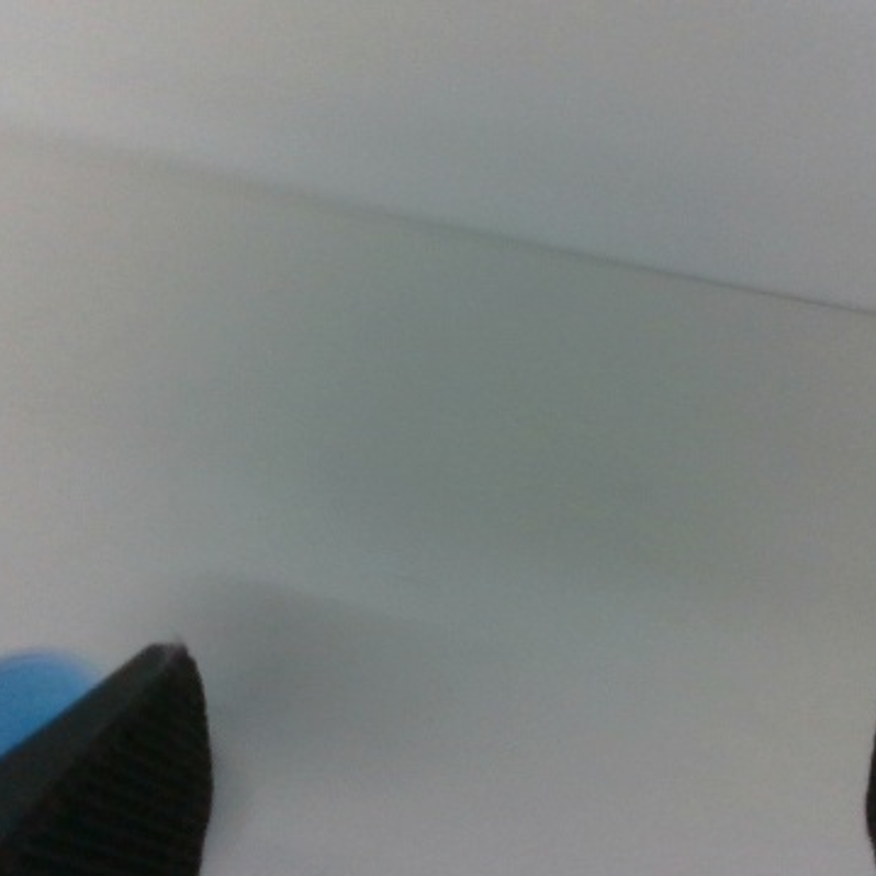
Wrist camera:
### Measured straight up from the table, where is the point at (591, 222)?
Approximately 0.042 m.

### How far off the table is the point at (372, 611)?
Approximately 0.000 m.

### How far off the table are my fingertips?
Approximately 0.324 m.

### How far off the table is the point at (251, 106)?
Approximately 0.075 m.

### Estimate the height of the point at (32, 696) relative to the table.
Approximately 0.073 m.

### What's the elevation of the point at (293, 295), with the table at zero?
Approximately 0.000 m.

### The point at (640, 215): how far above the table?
Approximately 0.052 m.

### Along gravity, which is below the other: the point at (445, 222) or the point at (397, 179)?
The point at (445, 222).

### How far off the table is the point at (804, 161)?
Approximately 0.102 m.

